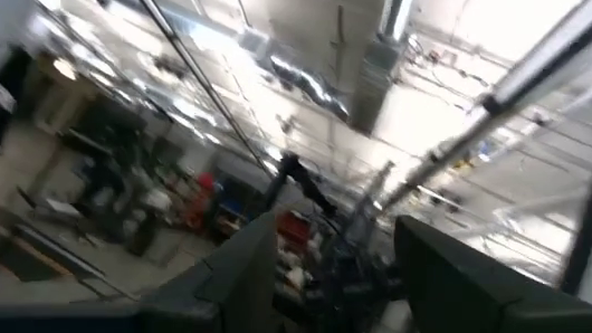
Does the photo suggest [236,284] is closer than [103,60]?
Yes

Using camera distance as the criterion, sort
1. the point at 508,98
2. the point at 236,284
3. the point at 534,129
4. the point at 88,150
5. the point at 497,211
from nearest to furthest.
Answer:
the point at 236,284 → the point at 508,98 → the point at 534,129 → the point at 497,211 → the point at 88,150

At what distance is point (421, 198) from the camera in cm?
414.9

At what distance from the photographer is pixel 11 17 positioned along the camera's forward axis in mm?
3515

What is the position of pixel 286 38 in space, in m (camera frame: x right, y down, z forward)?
(-0.079, -1.095, 3.097)

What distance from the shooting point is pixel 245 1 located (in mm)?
2908

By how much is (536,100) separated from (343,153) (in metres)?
2.63

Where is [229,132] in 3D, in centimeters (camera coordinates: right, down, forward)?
(-81.5, -41.9, 448.3)

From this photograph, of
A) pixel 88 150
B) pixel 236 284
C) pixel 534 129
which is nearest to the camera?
pixel 236 284

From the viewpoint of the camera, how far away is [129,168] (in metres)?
4.07

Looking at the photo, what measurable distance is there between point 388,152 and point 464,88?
1417 millimetres

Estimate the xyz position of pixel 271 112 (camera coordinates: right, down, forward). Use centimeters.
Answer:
(-27.8, -63.4, 425.6)

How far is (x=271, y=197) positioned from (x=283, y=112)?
3086mm

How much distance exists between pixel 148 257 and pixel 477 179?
315.8 cm

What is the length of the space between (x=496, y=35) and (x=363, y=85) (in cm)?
94.8

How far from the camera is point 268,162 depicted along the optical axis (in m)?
4.47

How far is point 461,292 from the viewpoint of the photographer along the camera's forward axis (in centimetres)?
6.8

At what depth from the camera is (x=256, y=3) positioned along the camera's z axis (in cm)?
286.3

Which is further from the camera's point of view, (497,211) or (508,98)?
(497,211)

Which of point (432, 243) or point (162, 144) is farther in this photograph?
point (162, 144)

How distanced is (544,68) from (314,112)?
7.584 ft

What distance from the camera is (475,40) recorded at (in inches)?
85.89

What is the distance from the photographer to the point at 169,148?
4.25 metres
